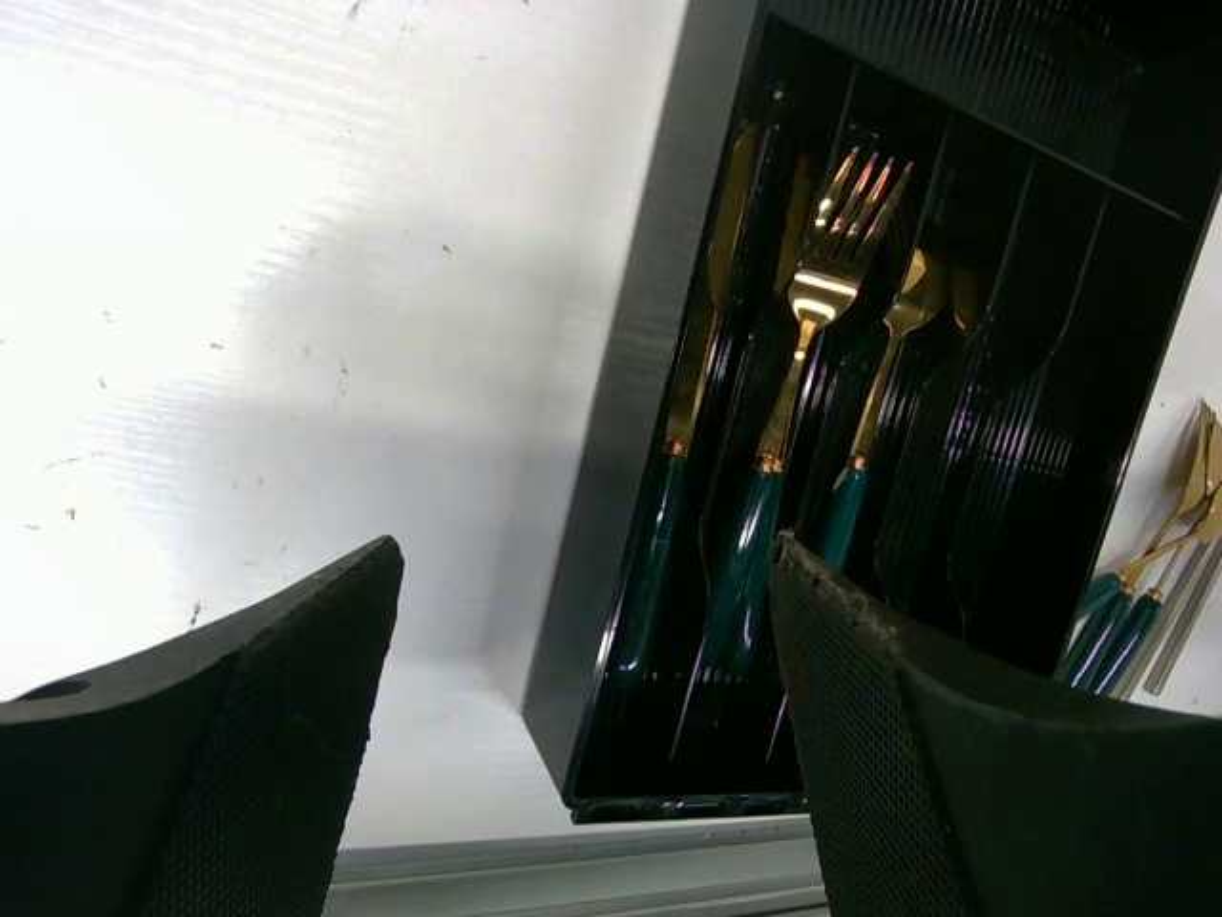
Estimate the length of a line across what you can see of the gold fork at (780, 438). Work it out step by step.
Physical size: about 18.8 cm
Edge pixels: (706, 671), (872, 155)
Size in pixels = sqrt((872 - 706)^2 + (671 - 155)^2) = 542 px
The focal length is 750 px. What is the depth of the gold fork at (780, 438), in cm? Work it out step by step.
Distance from the camera = focal length * physical size / size in pixels = 750 * 18.8 / 542 = 26.0 cm
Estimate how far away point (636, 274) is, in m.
0.25
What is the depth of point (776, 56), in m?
0.24
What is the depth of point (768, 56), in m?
0.24
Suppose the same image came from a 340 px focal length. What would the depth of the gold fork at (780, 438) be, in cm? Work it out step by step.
Distance from the camera = focal length * physical size / size in pixels = 340 * 18.8 / 542 = 11.8 cm
